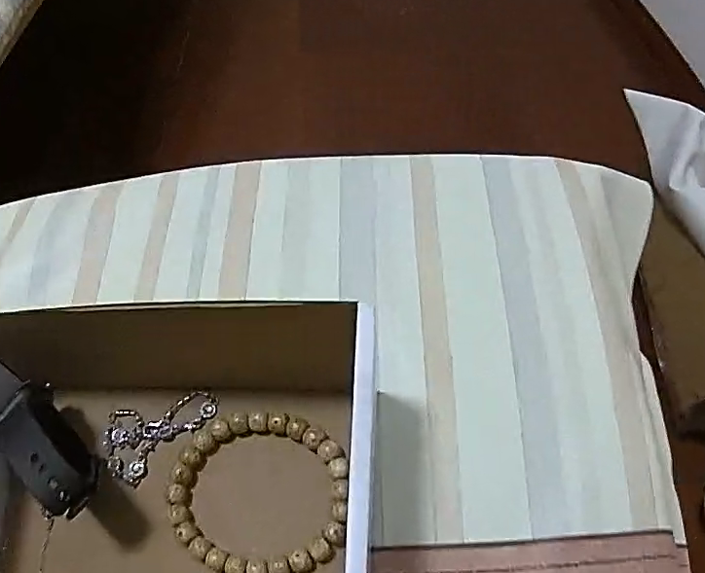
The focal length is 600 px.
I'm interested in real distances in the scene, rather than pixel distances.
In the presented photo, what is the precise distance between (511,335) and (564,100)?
92.7 cm

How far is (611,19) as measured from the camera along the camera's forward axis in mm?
1238

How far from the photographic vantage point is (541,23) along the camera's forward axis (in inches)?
47.74

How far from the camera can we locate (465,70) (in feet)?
3.623

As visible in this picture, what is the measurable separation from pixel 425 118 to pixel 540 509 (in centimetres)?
89.0

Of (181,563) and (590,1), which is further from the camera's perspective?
(590,1)

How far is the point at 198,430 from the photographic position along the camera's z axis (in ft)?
0.823

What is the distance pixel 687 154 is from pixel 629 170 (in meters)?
0.295

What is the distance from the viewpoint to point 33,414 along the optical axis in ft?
0.678

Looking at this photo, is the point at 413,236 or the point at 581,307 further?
the point at 413,236

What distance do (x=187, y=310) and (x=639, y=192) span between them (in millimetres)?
299

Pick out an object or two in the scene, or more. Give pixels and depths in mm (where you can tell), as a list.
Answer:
- open cardboard box (360, 513): 161 mm
- black watch (47, 449): 196 mm
- wooden bead bracelet (254, 491)

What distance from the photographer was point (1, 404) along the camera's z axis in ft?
0.795

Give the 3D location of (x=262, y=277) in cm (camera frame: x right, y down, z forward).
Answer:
(-4.4, -0.5, 29.6)

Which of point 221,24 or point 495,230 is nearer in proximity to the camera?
point 495,230

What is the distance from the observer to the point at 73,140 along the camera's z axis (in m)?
1.069

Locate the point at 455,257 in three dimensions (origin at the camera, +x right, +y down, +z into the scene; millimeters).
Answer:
(50, -15, 297)

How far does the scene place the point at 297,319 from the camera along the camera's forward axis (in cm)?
21.1
